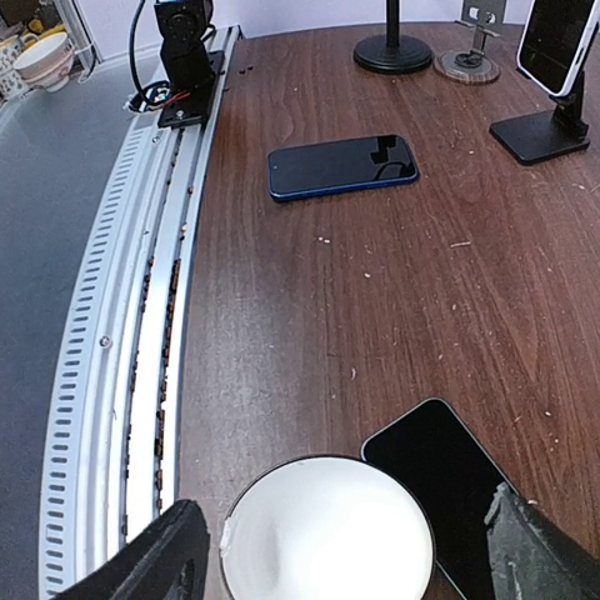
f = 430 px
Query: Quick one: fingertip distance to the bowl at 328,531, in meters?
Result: 0.126
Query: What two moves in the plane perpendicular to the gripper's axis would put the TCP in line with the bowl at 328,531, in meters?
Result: left: 0.009, then down: 0.104
